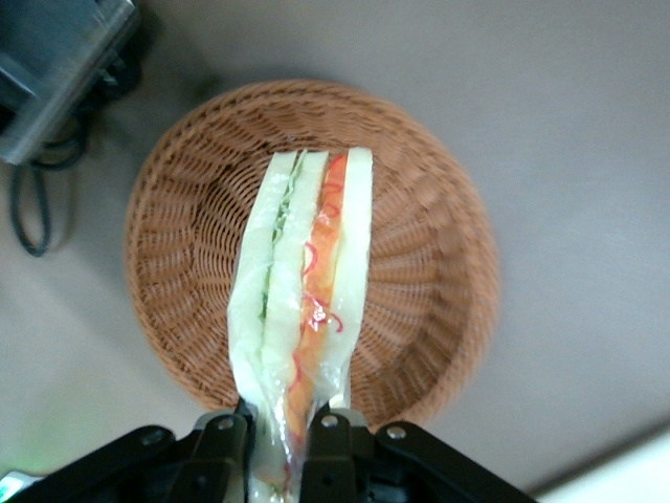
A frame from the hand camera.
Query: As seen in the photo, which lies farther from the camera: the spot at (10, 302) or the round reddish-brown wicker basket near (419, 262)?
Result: spot at (10, 302)
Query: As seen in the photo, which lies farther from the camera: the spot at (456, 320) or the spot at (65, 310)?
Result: spot at (65, 310)
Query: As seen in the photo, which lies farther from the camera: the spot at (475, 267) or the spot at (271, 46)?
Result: spot at (271, 46)
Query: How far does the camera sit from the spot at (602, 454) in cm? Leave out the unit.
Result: 35.1
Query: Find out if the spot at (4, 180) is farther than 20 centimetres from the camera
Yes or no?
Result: yes
